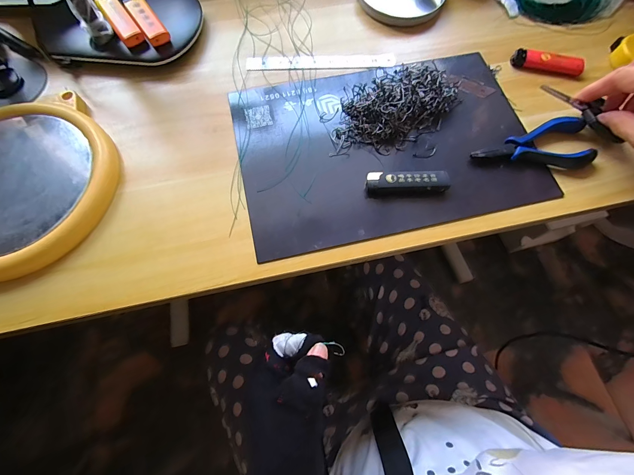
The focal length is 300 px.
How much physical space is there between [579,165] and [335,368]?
0.92 m

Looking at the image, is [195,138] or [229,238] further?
[195,138]

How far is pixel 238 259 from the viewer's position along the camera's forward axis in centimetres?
26.8

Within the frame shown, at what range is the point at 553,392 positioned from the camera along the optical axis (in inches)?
38.56

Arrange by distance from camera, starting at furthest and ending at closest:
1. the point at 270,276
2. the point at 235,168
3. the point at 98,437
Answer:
1. the point at 98,437
2. the point at 235,168
3. the point at 270,276

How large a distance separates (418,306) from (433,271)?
61.5 cm

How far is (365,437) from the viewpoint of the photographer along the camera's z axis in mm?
419

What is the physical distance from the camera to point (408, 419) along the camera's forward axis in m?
0.41

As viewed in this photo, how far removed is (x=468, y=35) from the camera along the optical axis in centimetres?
37.4

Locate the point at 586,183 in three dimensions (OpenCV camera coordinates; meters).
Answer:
(0.269, -0.054, 0.300)

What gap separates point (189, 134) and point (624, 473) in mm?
474

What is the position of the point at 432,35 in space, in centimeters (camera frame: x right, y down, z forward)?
(14.3, -25.1, 37.3)

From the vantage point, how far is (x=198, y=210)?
11.15 inches

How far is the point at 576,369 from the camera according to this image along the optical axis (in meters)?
0.98

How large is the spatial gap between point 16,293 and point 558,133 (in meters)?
0.54

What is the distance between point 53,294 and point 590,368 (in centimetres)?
137.6

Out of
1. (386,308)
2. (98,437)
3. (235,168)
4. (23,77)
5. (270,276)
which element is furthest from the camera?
(98,437)

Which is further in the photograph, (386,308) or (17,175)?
(386,308)

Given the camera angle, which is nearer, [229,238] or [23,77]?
[229,238]

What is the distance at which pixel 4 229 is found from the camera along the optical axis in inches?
10.31

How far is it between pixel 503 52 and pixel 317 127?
0.821 feet

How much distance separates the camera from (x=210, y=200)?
0.941ft

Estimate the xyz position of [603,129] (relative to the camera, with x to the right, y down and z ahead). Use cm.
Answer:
(28.6, -10.8, 30.0)
